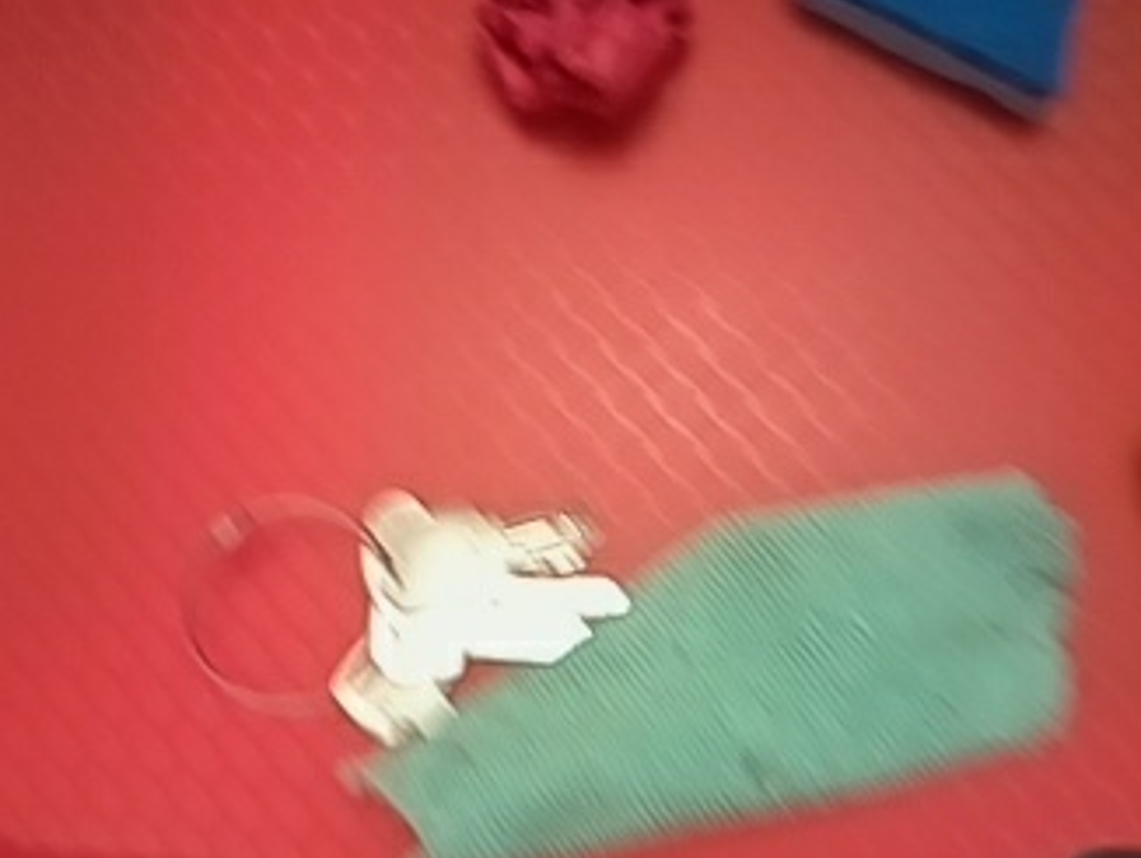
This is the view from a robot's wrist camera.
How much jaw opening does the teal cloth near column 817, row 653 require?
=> Looks like 6.9 centimeters.
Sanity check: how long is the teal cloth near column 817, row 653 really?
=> My estimate is 18.0 centimeters.
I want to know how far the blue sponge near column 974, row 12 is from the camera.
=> Looks like 28.6 centimeters.
